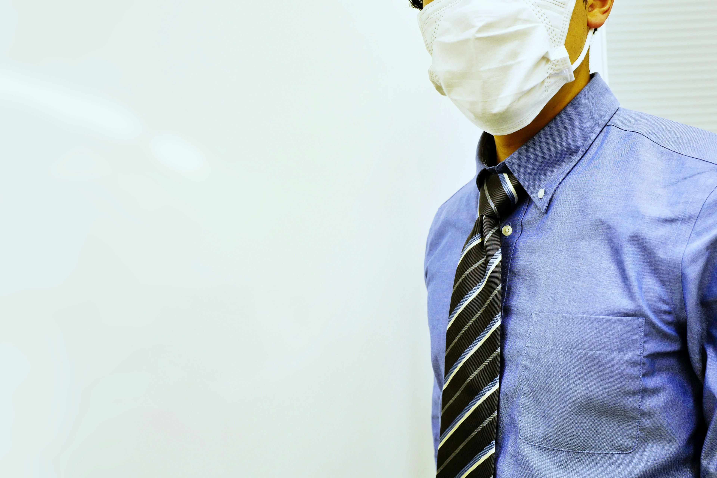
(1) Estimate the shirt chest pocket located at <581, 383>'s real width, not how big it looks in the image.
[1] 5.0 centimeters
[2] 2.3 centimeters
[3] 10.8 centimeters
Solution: 3
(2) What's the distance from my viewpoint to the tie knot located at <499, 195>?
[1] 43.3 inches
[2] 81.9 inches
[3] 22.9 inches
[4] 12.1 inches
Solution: 3
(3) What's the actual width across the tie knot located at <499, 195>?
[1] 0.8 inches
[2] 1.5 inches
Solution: 2
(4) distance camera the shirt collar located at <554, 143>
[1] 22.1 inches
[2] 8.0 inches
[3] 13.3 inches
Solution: 1
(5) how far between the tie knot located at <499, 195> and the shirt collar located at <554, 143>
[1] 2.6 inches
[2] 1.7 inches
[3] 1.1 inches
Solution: 1
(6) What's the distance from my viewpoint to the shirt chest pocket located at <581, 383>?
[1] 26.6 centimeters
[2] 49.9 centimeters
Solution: 2
